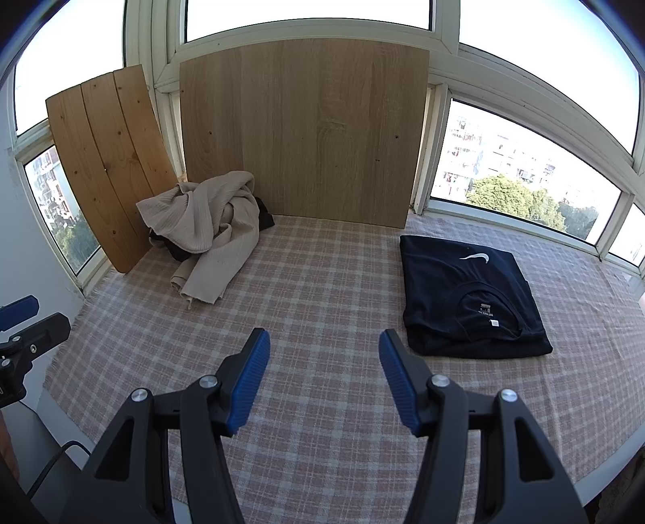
* **deeper of the point at column 233, row 319 and the point at column 358, row 469:** the point at column 233, row 319
* **range to the point at column 339, row 349:** 12 inches
* **the point at column 357, row 188 or the point at column 158, row 290 farther away:** the point at column 357, row 188
